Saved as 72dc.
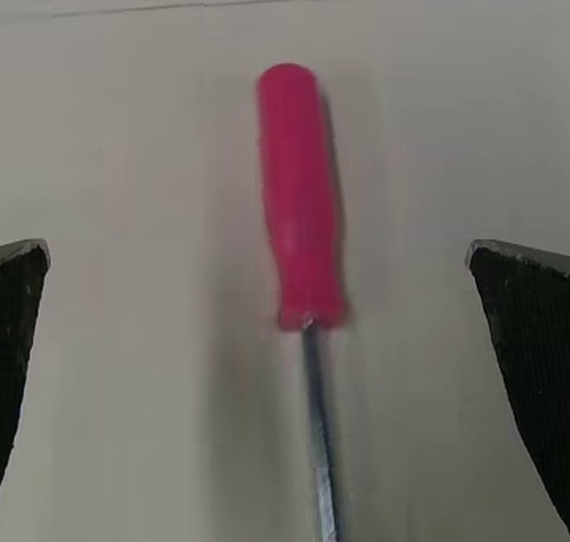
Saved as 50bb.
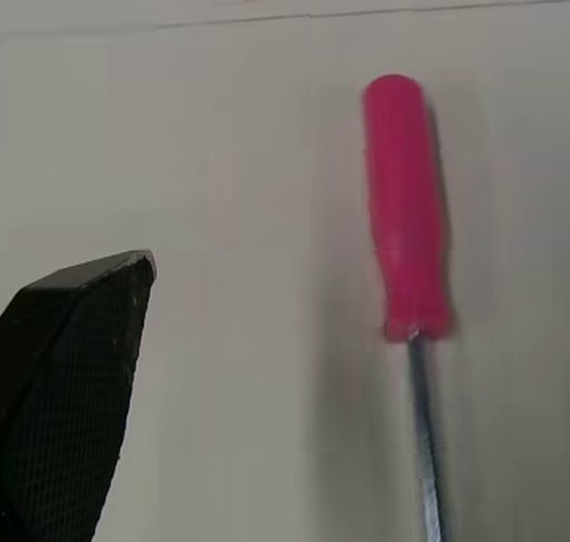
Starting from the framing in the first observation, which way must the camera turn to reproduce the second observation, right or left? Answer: Left.
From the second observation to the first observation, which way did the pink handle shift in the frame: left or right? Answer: Left.
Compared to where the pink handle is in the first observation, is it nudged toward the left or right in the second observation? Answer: Right.
